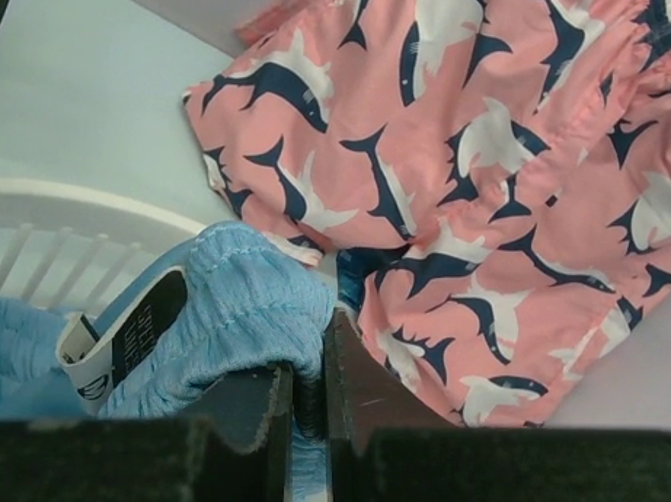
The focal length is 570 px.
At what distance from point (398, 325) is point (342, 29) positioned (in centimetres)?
31.3

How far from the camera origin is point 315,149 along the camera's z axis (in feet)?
1.822

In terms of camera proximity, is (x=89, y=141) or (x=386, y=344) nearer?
(x=89, y=141)

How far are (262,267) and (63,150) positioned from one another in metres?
0.465

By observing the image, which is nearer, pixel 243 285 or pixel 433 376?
pixel 243 285

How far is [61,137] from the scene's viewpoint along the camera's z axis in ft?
1.684

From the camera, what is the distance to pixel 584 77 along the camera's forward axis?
1.610ft

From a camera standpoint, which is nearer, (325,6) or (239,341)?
(239,341)

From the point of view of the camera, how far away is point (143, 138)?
1.894ft

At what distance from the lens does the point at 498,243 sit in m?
0.578

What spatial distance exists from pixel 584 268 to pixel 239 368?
594mm

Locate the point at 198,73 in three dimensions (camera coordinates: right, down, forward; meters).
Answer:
(-0.164, -0.212, 0.677)

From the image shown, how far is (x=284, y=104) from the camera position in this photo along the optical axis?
0.568m

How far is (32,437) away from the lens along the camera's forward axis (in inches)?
1.32

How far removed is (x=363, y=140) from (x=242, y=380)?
467 millimetres

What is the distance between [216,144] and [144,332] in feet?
1.575

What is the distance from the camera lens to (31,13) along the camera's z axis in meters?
0.554

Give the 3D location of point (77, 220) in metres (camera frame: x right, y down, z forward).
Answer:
(-0.150, -0.018, 0.325)

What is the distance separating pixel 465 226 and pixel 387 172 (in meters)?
0.094

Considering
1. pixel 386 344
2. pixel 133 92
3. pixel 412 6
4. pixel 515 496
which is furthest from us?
pixel 386 344

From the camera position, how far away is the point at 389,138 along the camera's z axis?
551 mm

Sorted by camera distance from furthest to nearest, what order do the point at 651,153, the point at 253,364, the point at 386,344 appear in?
the point at 386,344 > the point at 651,153 > the point at 253,364

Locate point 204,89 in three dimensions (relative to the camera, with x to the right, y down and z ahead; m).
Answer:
(-0.140, -0.172, 0.603)
